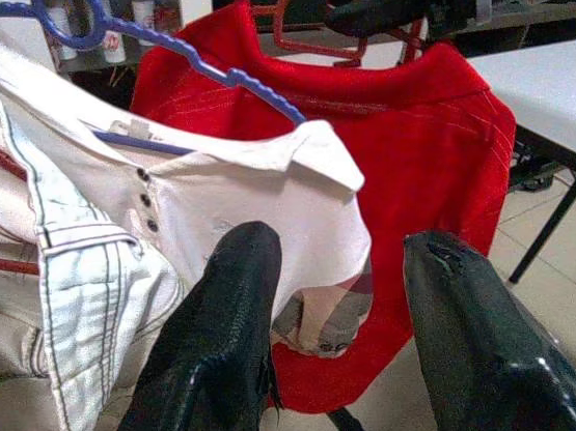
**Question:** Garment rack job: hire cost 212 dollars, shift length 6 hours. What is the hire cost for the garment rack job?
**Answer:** The hire cost is 212 dollars.

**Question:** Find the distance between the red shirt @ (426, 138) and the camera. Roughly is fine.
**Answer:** About 0.39 m.

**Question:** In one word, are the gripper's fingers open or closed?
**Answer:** Open

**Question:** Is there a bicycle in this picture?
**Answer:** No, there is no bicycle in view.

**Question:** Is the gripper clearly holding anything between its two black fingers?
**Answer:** No, the two black fingers are apart with nothing clearly gripped between them.

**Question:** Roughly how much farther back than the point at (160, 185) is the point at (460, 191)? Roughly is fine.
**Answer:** About 0.10 m.

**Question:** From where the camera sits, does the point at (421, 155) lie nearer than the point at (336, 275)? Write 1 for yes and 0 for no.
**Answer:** 0

